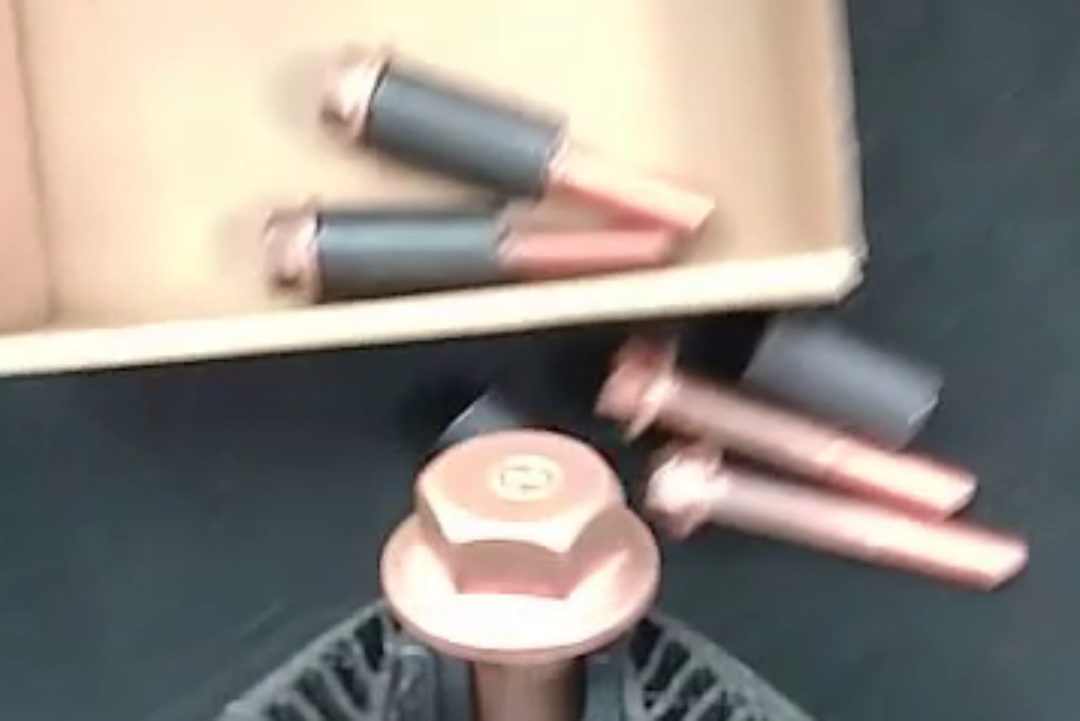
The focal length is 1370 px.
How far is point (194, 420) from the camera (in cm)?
26.3
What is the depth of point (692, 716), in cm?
10.8
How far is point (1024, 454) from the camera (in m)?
0.269
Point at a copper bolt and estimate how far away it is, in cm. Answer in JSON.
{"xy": [644, 390], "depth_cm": 24.8}
